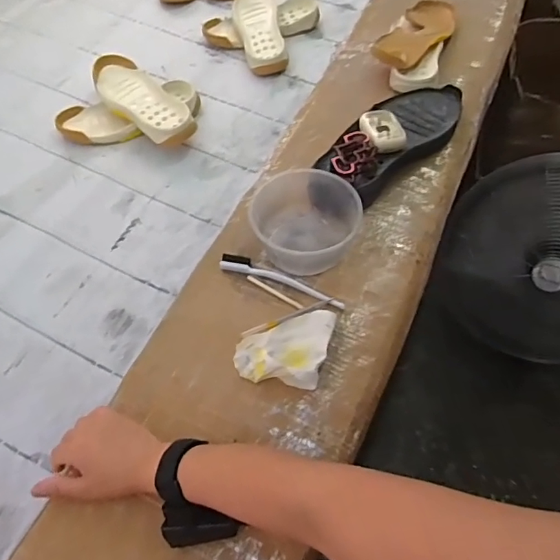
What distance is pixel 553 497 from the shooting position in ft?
3.636

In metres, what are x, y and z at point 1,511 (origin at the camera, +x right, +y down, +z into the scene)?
(-0.295, 0.246, 0.514)

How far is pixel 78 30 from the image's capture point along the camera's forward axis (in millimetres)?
997

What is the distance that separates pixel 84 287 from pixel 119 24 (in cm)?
65.2

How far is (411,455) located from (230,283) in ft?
2.753

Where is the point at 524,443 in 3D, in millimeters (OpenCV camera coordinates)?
(588, 395, 1166)

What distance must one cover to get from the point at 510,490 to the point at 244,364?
918 millimetres

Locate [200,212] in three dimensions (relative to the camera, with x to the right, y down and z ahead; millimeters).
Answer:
(-121, -102, 733)

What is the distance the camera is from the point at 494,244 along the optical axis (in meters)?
1.205

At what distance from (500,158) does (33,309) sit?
3.701 ft

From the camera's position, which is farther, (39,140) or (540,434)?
(540,434)

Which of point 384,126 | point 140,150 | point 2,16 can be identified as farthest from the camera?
point 2,16

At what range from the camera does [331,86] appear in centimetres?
85.5

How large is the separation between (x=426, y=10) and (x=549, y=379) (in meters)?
0.940

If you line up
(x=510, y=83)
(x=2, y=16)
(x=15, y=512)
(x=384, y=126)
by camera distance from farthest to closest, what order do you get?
(x=510, y=83), (x=2, y=16), (x=384, y=126), (x=15, y=512)

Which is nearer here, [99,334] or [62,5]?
[99,334]

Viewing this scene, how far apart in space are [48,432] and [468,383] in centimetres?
103.4

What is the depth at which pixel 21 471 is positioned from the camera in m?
0.534

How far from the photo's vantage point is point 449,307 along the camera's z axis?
1.319m

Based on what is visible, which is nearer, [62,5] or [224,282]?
[224,282]

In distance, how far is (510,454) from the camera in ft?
3.822

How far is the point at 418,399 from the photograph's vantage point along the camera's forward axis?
4.168 feet

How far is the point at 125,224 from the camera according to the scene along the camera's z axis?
72.0cm
